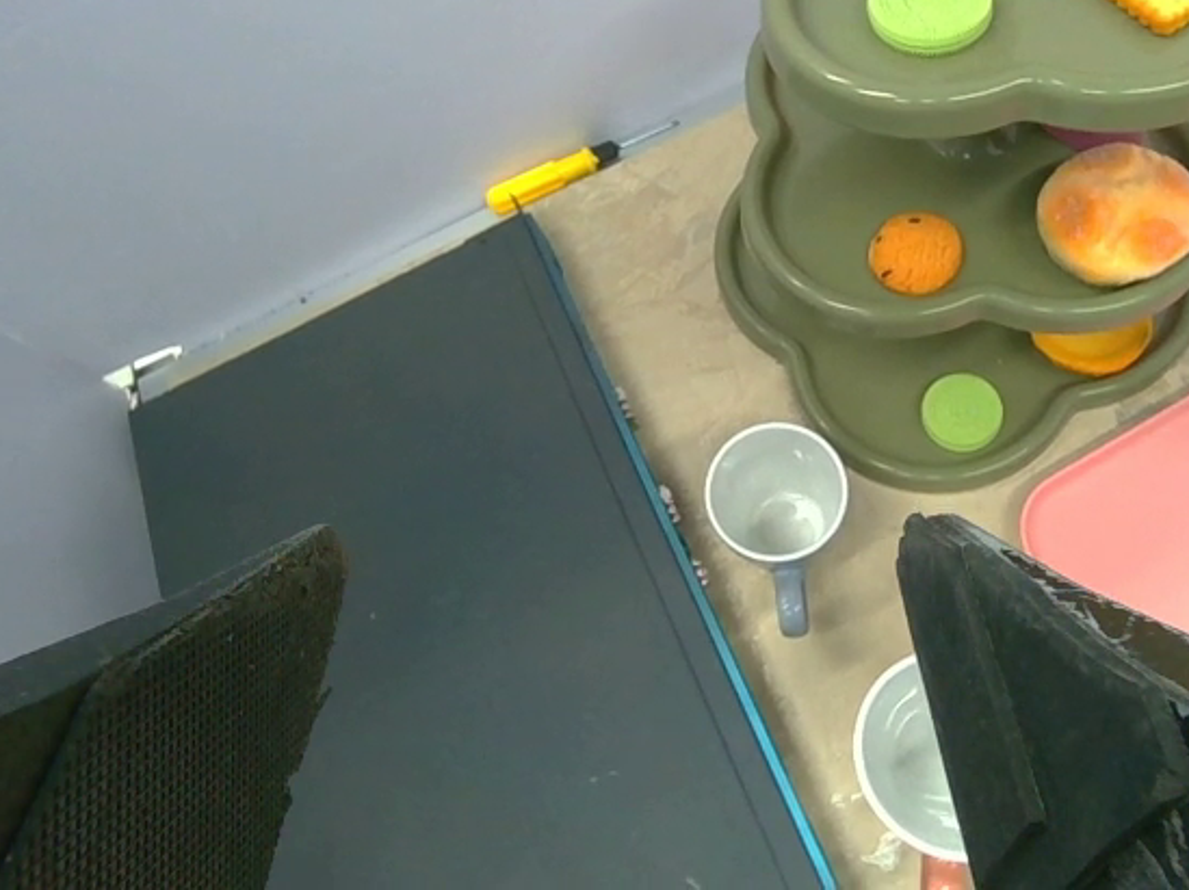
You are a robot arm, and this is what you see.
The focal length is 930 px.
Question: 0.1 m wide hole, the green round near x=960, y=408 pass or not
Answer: yes

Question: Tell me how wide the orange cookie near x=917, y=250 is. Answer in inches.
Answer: It's about 1.6 in across.

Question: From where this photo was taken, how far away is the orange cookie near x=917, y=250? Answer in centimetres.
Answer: Its depth is about 41.9 cm.

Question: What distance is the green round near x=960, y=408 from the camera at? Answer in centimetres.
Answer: 52.4 cm or so.

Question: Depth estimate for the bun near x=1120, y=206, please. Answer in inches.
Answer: Somewhere near 15.1 in.

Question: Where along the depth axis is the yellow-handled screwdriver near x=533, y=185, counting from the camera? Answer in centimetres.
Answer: Around 65.7 cm.

